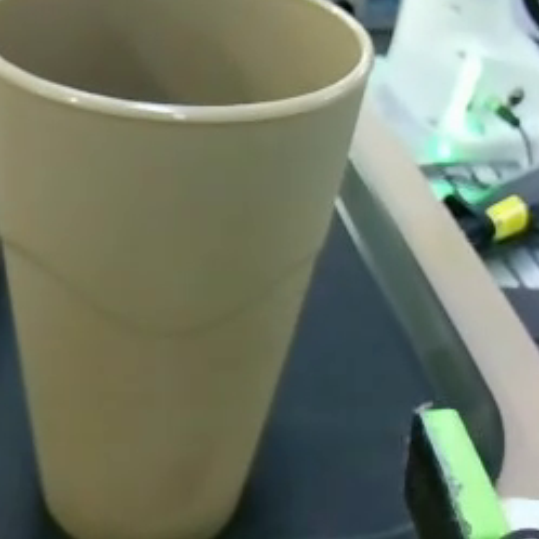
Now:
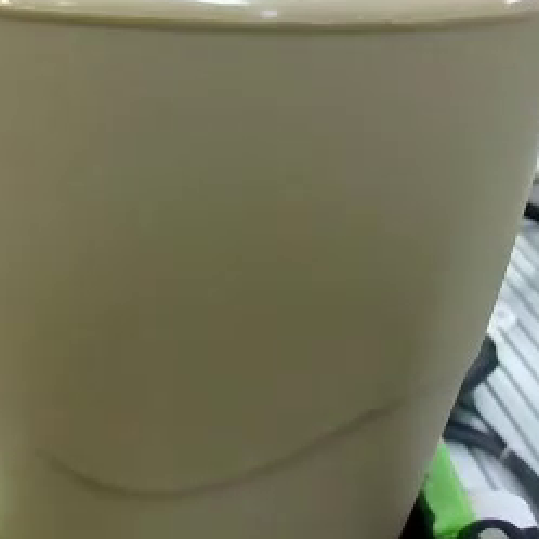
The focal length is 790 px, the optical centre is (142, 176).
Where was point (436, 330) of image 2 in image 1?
on the gripper
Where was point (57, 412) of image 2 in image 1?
moved
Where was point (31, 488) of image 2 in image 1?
moved
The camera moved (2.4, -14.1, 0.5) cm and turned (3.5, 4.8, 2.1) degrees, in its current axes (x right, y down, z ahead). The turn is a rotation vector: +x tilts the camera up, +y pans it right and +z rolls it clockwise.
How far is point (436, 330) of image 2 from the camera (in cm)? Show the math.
Match in image 1: it moves with the camera, so can't triangulate
Depth ≈ 7.4 cm
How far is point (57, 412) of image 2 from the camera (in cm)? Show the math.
Match in image 1: it moved, so can't triangulate
Depth ≈ 7.6 cm
